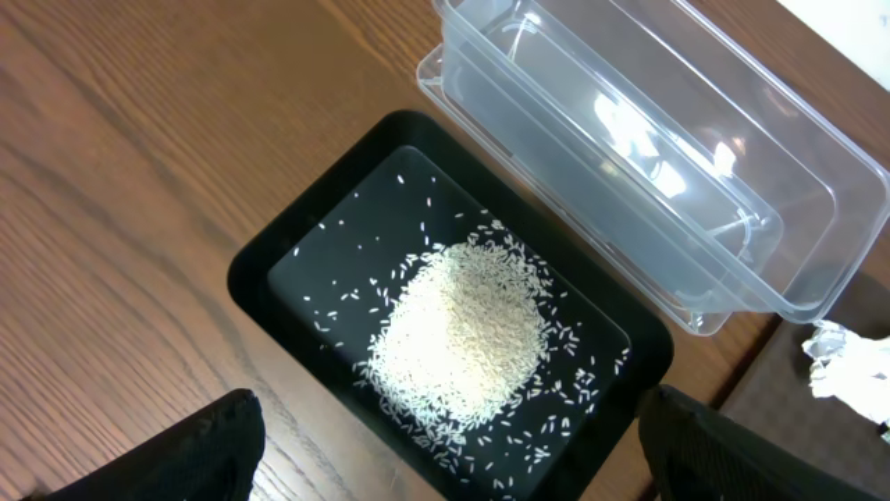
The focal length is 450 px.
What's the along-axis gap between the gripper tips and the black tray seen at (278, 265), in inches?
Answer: 8.8 inches
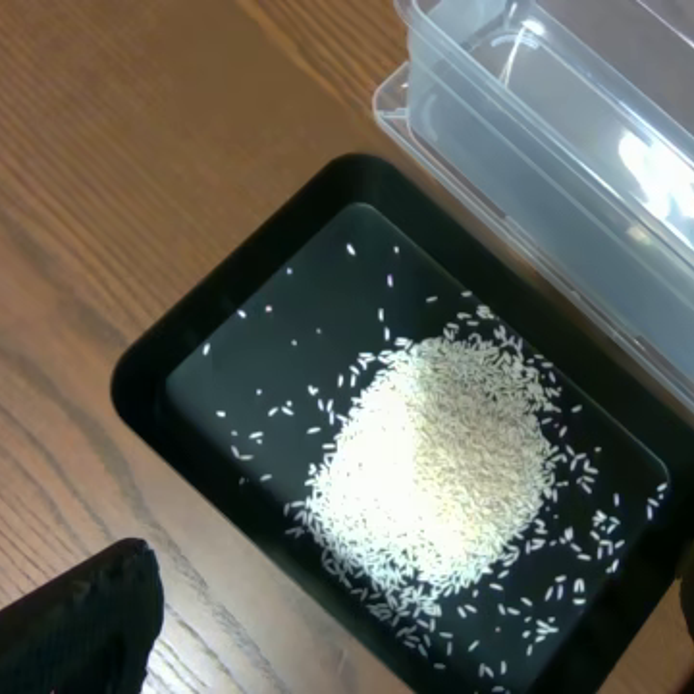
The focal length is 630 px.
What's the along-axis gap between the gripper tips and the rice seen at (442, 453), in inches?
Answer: 8.3 inches
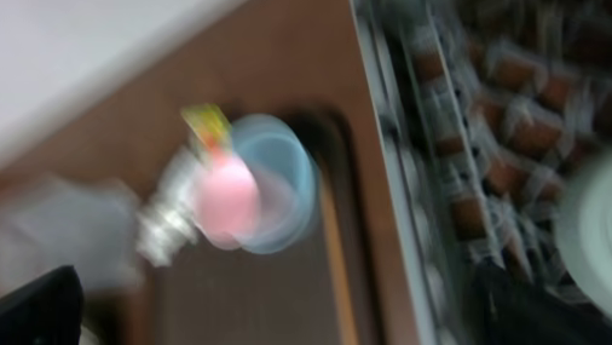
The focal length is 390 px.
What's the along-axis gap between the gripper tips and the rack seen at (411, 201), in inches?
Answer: 6.1 inches
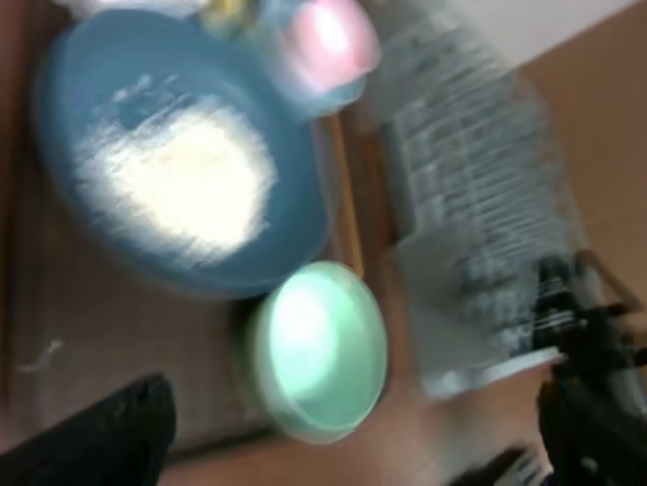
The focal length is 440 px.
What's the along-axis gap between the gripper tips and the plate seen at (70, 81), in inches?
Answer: 7.6 inches
